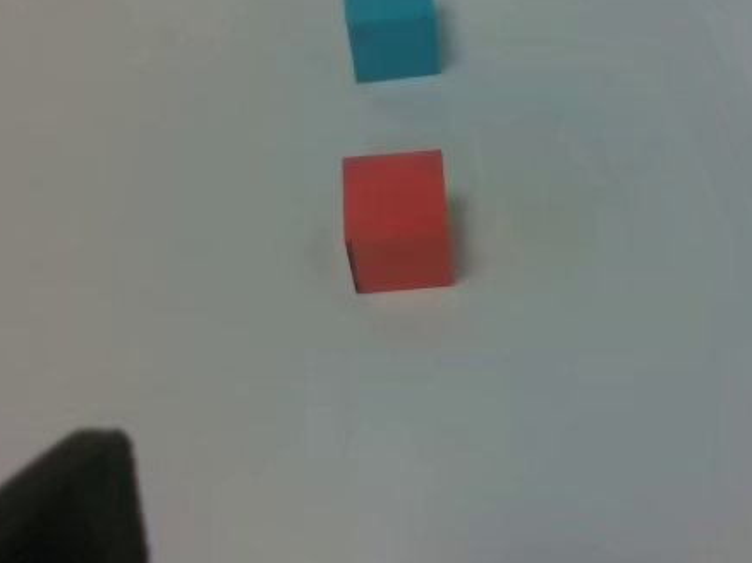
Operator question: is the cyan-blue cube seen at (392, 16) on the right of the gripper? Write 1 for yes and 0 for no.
0
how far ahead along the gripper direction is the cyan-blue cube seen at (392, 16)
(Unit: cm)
36.0cm.
